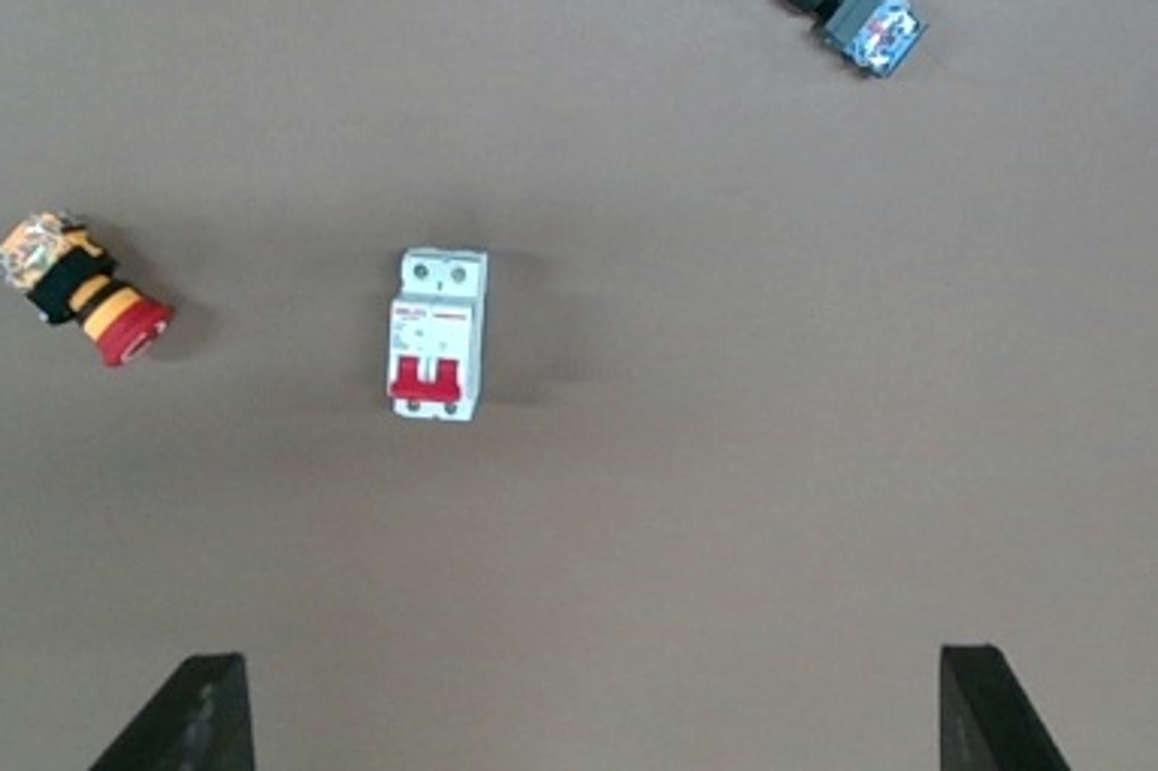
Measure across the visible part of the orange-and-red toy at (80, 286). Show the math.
True size ≈ 7.9 cm
Opposite edges: (20, 228), (144, 348)
Size in pixels = √((144 − 20)² + (348 − 228)²) = 173 px
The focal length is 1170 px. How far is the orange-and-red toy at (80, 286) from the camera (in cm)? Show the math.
Distance = focal length × true size / size in pixels = 1170 × 7.9 / 173 = 53.4 cm
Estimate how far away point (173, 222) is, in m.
0.57
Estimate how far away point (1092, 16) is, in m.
0.57
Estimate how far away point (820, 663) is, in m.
0.62
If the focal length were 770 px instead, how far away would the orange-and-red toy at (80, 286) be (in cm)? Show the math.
Distance = focal length × true size / size in pixels = 770 × 7.9 / 173 = 35.2 cm
